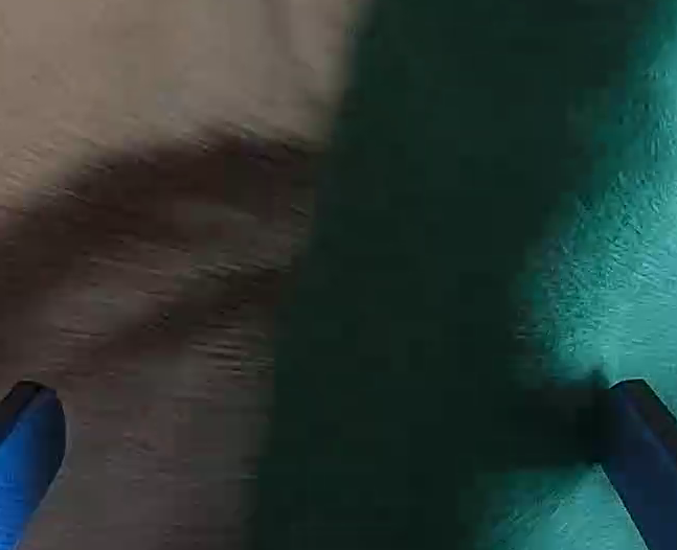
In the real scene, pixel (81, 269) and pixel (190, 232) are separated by 2.5 cm, point to point.
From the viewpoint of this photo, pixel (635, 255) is 10.0 cm away.
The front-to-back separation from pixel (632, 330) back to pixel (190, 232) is 2.9 cm.
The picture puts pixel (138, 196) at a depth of 12.8 cm.
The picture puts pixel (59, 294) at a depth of 12.1 cm.
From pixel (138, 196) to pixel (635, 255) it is 9.7 cm.
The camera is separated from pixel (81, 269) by 12.3 cm.
